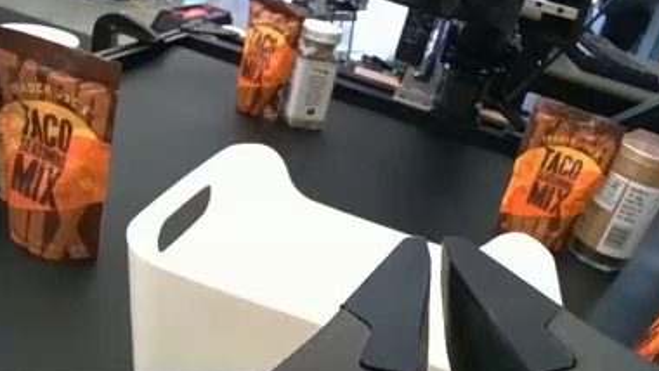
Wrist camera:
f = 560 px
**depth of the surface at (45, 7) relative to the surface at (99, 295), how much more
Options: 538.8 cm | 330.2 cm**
330.2 cm

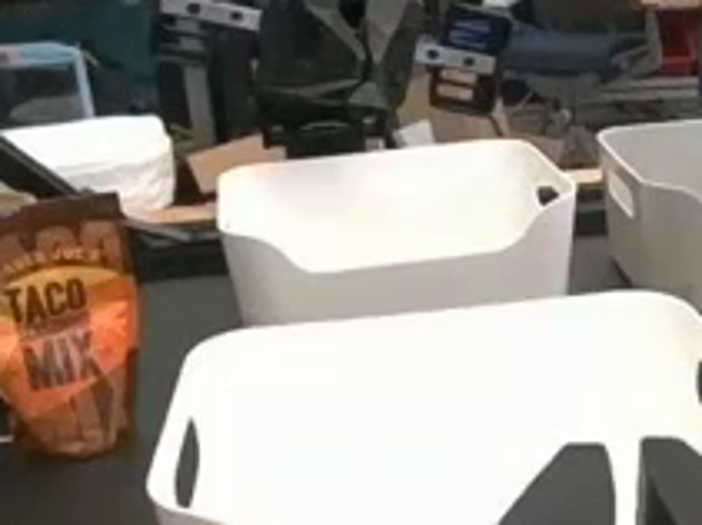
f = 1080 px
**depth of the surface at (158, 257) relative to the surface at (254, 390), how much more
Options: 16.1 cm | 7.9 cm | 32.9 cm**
32.9 cm

